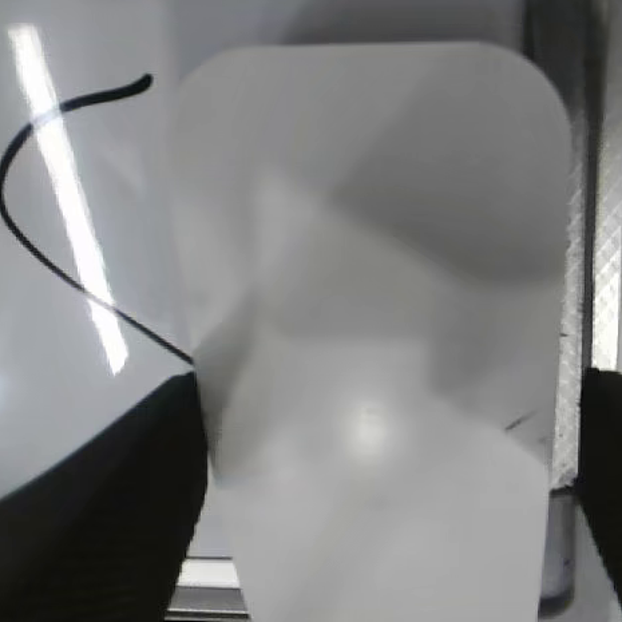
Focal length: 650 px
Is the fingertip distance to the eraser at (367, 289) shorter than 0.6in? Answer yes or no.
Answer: no
